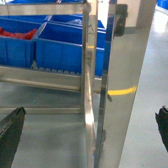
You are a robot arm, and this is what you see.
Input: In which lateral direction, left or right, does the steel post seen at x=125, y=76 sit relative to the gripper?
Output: right
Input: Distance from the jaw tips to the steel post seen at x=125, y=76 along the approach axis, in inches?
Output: 3.4
